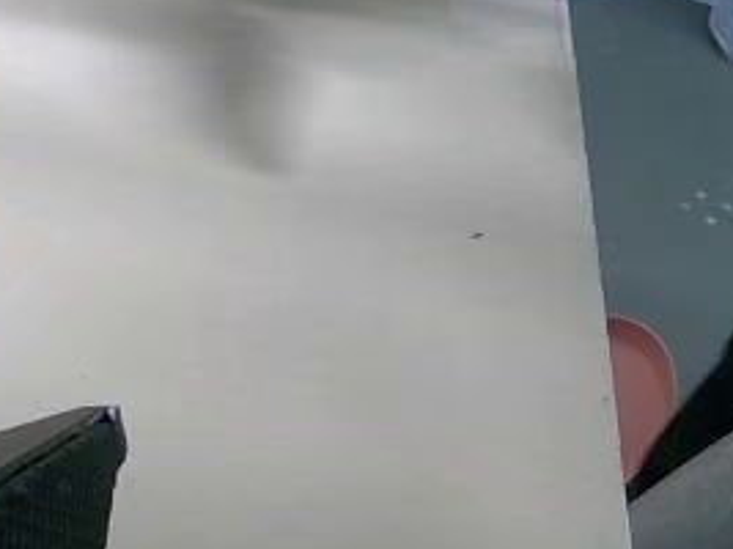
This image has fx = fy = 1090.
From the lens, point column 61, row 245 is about 0.176 metres away.
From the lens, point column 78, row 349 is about 0.158 metres away.
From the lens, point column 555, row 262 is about 0.177 metres away.
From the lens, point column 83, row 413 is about 0.097 metres away.
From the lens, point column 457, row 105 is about 0.212 metres away.
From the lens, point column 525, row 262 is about 0.177 metres away.
